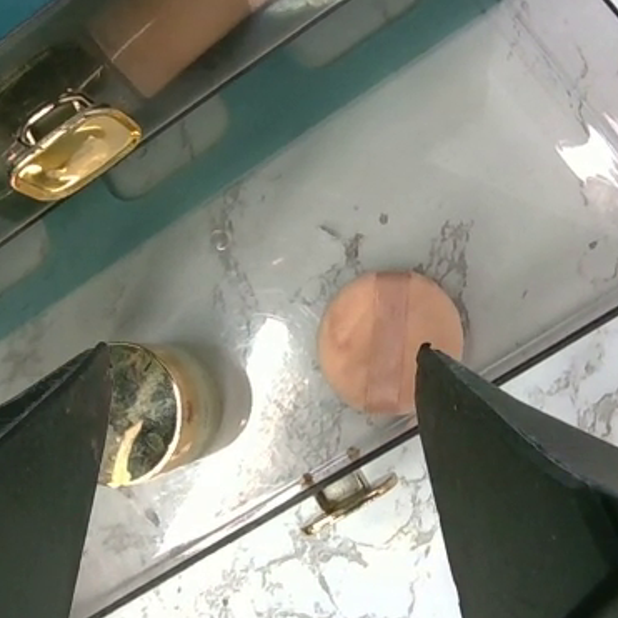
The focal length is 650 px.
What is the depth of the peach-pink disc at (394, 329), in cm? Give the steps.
Real span ≈ 6.0 cm
Opposite edges: (338, 395), (436, 283)
Apparent span = √((436 − 338)² + (395 − 283)²) = 149 px
Depth = focal length × real span / apparent span = 650 × 6.0 / 149 = 26.2 cm
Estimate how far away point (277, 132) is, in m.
0.305
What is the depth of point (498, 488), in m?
0.097
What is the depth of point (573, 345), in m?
0.258
